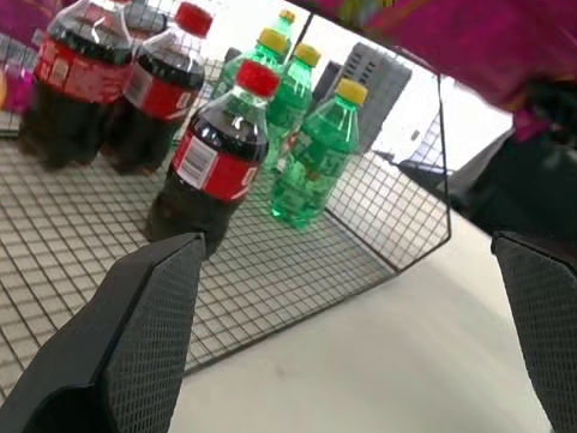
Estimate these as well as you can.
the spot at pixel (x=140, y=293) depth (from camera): 0.074 m
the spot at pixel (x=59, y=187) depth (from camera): 0.364 m
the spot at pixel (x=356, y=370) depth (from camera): 0.354 m
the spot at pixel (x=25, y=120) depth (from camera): 0.355 m
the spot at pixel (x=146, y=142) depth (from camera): 0.405 m
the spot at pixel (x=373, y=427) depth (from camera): 0.315 m
